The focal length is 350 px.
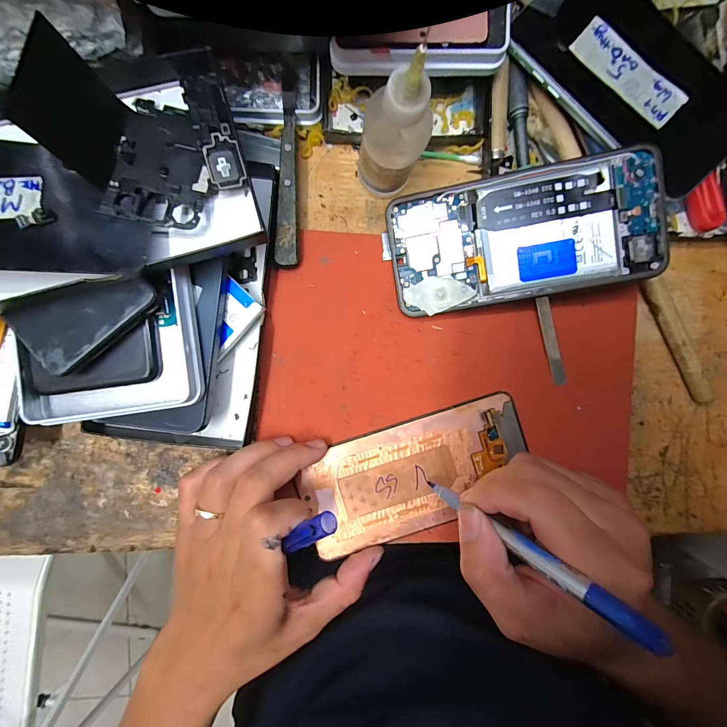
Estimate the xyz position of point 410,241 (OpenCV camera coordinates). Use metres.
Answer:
(0.030, -0.078, 0.223)

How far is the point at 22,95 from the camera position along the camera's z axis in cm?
13.7

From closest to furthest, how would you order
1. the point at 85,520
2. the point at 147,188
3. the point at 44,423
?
1. the point at 147,188
2. the point at 44,423
3. the point at 85,520

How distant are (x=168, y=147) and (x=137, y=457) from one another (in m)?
0.192

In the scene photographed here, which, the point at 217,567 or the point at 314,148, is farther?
the point at 314,148

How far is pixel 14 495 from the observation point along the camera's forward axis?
0.754 feet

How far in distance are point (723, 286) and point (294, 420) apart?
1.036 feet

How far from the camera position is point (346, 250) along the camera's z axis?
23.3cm

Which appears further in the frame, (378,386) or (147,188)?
(378,386)

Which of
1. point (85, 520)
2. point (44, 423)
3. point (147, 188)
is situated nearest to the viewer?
point (147, 188)

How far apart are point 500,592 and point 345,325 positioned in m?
0.171

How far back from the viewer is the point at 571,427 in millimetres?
238

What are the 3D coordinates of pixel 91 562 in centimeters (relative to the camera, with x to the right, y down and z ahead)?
(-69.5, 51.0, 88.6)

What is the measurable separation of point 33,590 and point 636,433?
2.523 feet

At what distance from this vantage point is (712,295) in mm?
245

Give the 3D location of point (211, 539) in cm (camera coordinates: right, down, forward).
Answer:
(-8.5, 9.9, 19.4)

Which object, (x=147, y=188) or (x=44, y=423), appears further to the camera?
(x=44, y=423)

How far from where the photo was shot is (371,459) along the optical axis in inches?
9.17

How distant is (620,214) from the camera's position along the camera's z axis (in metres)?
0.205

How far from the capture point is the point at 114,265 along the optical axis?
170mm

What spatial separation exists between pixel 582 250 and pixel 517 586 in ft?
0.626

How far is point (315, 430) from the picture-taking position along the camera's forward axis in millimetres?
233

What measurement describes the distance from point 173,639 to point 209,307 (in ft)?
0.647
